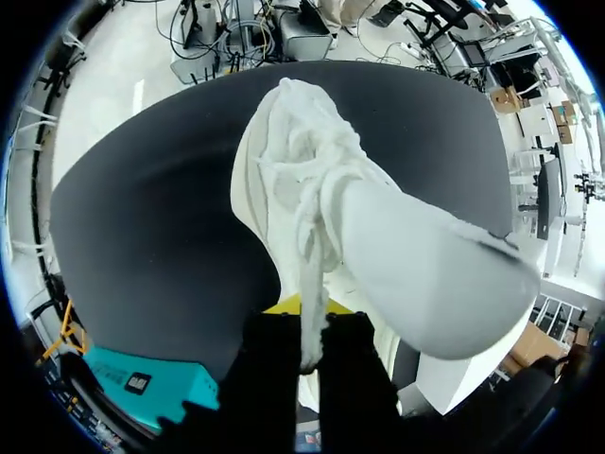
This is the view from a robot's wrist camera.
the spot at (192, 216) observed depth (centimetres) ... 21.8
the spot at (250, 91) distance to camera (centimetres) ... 21.2
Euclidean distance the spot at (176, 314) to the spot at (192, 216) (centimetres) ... 15.5
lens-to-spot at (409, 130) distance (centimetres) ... 25.0
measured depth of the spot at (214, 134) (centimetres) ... 21.2
